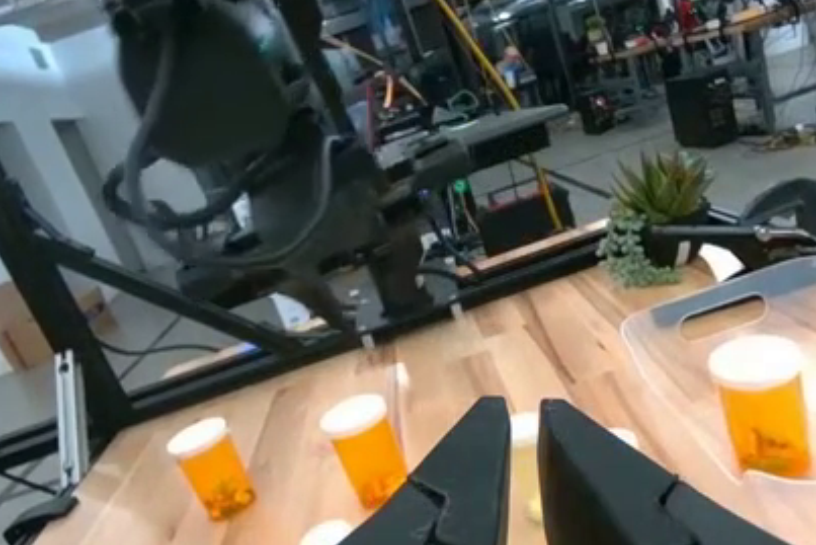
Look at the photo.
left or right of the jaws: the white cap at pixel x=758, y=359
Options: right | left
right
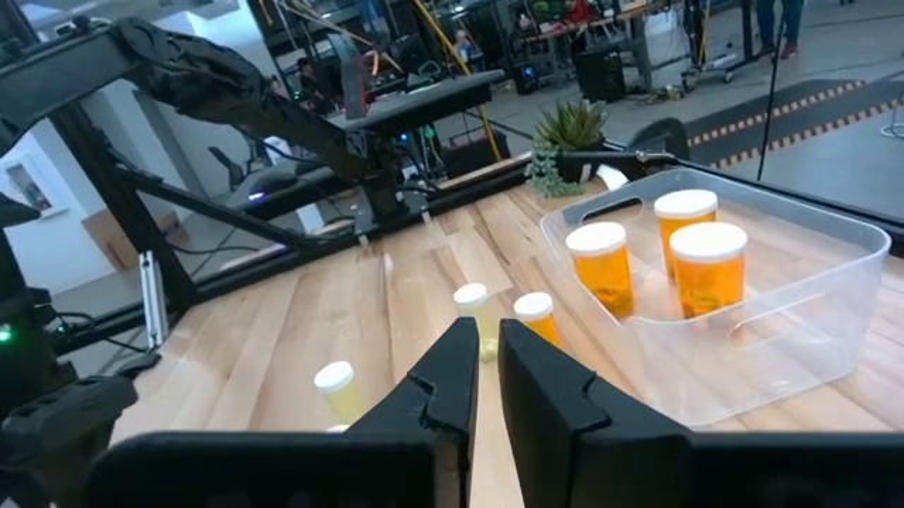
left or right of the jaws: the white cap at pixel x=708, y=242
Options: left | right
right
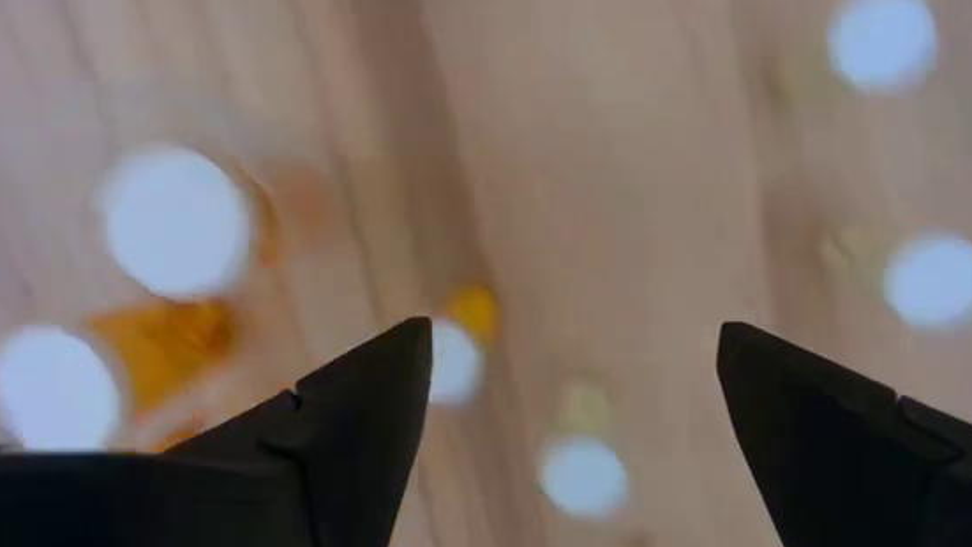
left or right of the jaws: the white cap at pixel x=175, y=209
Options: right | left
left
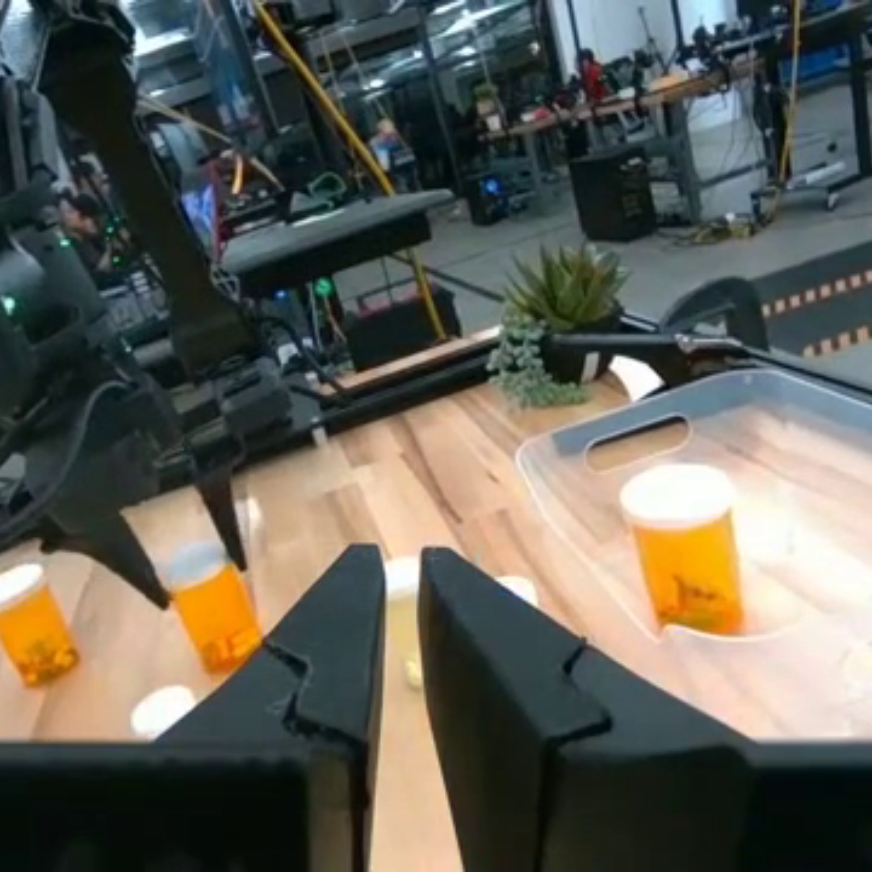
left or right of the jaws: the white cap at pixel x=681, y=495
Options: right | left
right
